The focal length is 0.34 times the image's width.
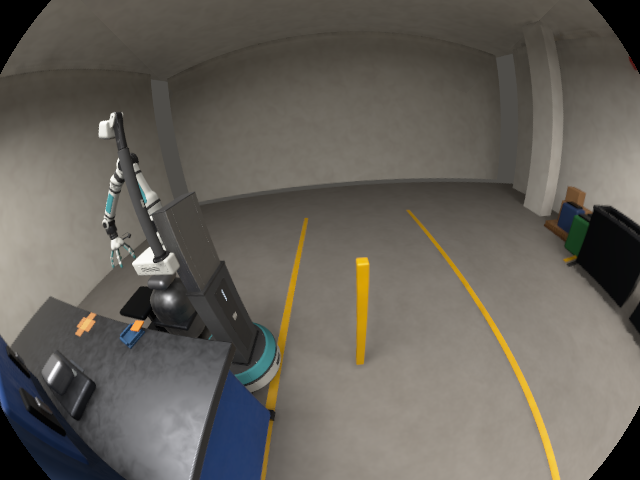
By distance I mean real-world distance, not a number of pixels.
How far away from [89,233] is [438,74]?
9259 millimetres

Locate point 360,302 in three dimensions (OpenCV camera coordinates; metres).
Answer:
(0.210, 0.325, 1.084)

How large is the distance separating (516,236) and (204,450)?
4.273m

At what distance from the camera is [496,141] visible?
4980 mm

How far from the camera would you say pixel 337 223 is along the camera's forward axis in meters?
3.623

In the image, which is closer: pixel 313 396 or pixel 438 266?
pixel 313 396

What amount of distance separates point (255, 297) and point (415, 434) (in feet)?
6.423

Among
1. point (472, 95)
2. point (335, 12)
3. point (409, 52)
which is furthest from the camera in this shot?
point (472, 95)

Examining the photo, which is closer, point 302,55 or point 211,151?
point 302,55

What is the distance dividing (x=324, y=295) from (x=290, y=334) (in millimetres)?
564

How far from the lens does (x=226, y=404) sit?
65.7 centimetres

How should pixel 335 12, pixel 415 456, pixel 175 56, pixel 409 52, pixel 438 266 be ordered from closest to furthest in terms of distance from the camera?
pixel 415 456, pixel 438 266, pixel 335 12, pixel 175 56, pixel 409 52

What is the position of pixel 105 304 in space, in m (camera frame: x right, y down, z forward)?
(-3.379, 1.016, 2.115)

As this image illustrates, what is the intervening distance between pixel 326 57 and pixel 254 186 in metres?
4.277

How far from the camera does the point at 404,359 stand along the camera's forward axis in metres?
1.394

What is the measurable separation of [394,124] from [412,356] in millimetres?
5696

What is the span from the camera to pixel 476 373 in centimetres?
110.8

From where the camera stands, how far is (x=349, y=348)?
5.151 feet

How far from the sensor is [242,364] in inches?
48.31

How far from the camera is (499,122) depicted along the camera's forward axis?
464.5 cm

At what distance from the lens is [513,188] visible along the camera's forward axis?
4721mm

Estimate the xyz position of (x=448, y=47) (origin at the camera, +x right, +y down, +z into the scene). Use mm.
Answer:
(3750, -5618, 3739)

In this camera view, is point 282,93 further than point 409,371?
Yes
